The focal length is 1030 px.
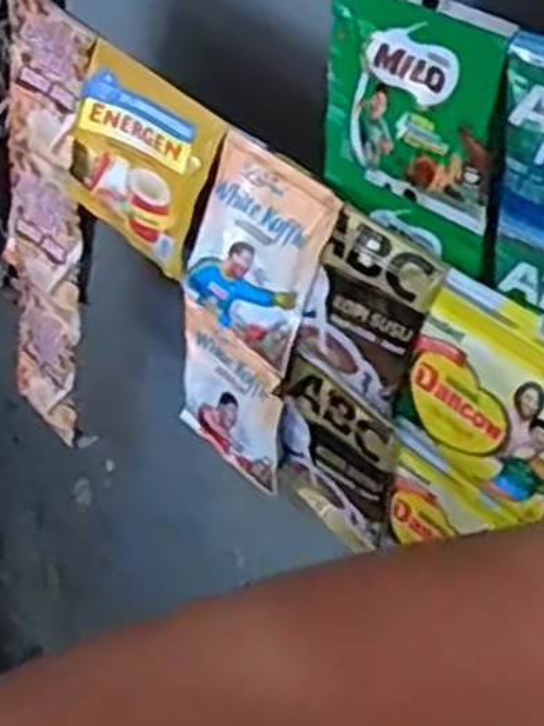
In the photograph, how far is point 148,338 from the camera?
970 millimetres

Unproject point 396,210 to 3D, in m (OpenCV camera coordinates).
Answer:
(0.060, -0.074, 0.492)

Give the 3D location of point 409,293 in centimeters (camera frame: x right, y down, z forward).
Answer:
(6.4, -3.3, 48.1)

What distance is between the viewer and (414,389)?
19.73 inches

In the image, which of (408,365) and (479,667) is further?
(408,365)

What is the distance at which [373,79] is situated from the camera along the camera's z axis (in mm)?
451

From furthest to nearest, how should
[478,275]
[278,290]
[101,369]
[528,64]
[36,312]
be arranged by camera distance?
[101,369] → [36,312] → [278,290] → [478,275] → [528,64]

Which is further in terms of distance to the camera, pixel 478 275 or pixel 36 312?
pixel 36 312

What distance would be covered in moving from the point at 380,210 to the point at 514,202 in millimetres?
85

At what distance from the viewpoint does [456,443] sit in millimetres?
497

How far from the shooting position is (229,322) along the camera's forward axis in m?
0.557

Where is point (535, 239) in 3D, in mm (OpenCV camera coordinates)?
(113, -53, 438)

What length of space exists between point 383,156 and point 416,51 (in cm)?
5.6

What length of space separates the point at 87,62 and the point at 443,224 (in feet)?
0.782

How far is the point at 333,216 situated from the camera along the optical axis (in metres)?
0.496

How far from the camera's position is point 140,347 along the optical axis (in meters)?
0.973

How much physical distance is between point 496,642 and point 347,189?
26.2 centimetres

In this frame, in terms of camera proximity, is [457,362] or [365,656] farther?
[457,362]

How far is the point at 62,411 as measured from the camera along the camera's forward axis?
761 mm

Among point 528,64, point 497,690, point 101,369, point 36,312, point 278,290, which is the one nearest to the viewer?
point 497,690

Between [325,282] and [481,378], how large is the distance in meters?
0.094

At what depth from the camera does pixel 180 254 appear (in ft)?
1.886

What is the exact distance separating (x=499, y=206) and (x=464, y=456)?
12.5cm
